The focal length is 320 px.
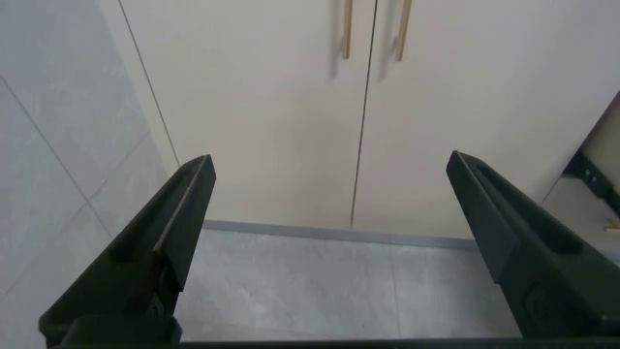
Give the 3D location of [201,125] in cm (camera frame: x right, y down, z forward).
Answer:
(-22.1, -10.9, 65.3)

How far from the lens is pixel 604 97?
21.12 inches

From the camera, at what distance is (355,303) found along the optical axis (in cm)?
82.2

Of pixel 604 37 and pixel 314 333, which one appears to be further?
pixel 314 333

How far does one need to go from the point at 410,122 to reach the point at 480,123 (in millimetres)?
131

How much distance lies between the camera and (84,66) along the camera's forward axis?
0.480 m

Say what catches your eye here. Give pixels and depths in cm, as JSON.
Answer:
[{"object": "cabinet doors", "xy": [290, 115], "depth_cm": 62.5}]

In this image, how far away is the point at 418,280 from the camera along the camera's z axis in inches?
34.02

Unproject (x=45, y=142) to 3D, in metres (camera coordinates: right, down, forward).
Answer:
(-0.354, -0.047, 0.418)

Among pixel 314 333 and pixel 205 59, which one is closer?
pixel 205 59

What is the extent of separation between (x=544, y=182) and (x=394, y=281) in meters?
0.433

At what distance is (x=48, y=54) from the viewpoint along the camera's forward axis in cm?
41.8

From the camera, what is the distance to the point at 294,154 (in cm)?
69.2

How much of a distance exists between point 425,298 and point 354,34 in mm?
679

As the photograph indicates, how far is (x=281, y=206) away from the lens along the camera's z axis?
0.813 metres

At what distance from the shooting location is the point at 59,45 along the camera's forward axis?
433 millimetres

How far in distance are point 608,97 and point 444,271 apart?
54.8cm
